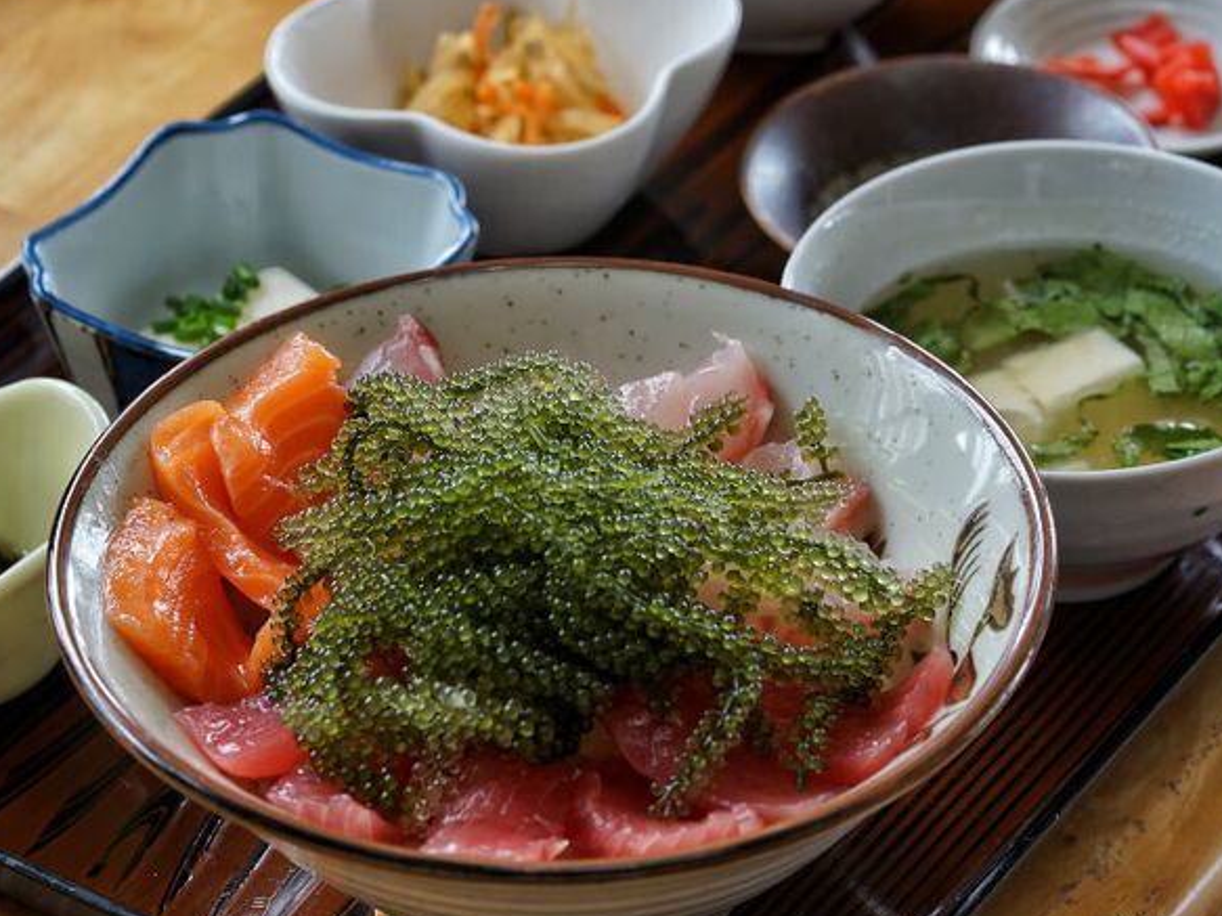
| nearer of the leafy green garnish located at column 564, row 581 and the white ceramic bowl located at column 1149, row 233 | the leafy green garnish |
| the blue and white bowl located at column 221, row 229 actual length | 8.9 cm |
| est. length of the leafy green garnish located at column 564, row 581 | 10.3 cm |
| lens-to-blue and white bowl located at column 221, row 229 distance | 64.8 cm |
